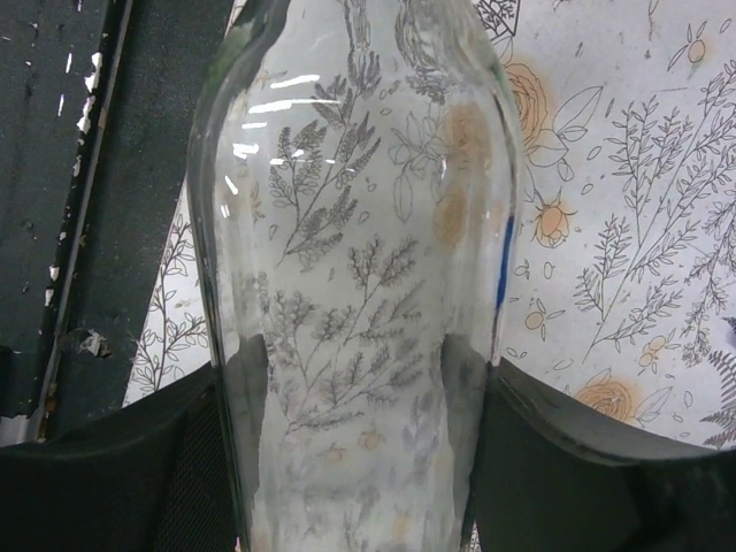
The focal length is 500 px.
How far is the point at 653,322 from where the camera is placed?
256 mm

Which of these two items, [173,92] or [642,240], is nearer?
[173,92]

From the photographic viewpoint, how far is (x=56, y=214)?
0.581 feet

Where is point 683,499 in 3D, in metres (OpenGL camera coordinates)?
(0.029, -0.021, -0.045)

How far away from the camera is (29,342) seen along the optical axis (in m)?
0.191

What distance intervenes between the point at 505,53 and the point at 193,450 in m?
0.179

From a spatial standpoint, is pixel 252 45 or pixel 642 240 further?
pixel 642 240

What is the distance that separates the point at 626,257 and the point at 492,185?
3.14 inches

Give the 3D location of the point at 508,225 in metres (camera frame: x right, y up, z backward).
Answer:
(0.062, 0.022, -0.219)

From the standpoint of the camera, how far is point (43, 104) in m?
0.164

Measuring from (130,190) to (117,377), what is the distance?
8.1cm

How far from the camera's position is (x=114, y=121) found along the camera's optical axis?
0.174 meters

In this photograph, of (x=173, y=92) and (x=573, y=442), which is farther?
(x=173, y=92)

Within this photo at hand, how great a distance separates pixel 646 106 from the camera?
0.212 meters

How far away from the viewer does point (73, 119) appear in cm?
16.8

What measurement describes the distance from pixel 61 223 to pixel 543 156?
19.1 cm

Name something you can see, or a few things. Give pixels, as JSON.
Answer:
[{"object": "wine bottle", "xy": [353, 207]}]

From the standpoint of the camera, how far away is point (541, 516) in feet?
0.236
